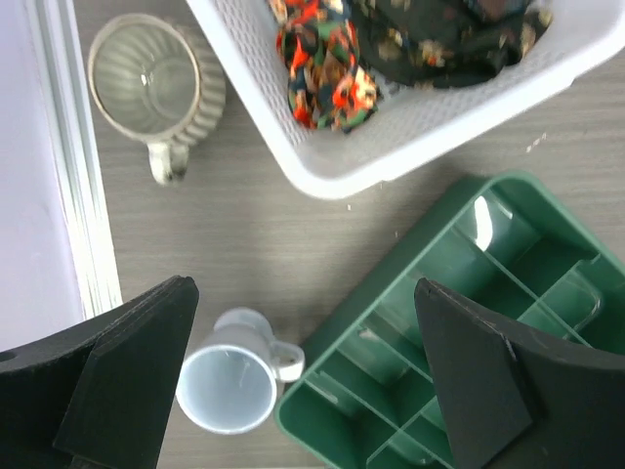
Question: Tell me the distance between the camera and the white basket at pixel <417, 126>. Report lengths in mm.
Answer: Approx. 288 mm.

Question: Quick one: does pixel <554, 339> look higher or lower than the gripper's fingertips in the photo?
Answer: Lower.

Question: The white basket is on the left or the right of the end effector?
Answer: Right.

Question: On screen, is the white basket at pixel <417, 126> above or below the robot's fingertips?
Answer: Above.

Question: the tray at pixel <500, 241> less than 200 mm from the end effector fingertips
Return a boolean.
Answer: False

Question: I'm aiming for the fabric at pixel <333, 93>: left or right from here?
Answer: Right.

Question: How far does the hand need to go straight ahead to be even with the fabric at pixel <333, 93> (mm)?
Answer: Approx. 184 mm.

